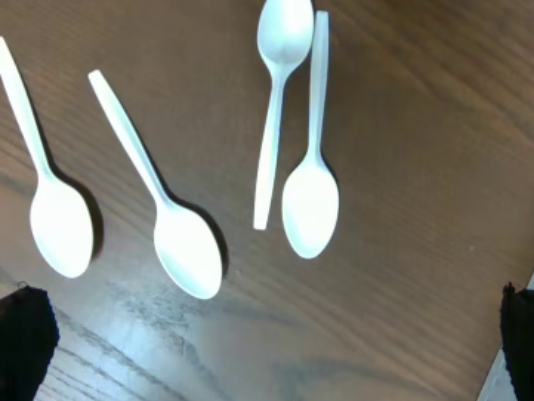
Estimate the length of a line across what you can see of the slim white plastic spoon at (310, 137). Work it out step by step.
True span ≈ 13.4 cm
Endpoints: (310, 59), (310, 258)
Span in the image = 258 - 59 = 199 px
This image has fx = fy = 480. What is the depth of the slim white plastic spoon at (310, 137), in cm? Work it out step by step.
Distance from the camera = focal length * true span / span in the image = 480 * 13.4 / 199 = 32.3 cm
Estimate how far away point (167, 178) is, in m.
0.324
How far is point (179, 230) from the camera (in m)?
0.314
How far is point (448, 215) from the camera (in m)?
0.333
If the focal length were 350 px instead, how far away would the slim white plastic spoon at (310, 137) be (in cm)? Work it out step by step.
Distance from the camera = focal length * true span / span in the image = 350 * 13.4 / 199 = 23.6 cm
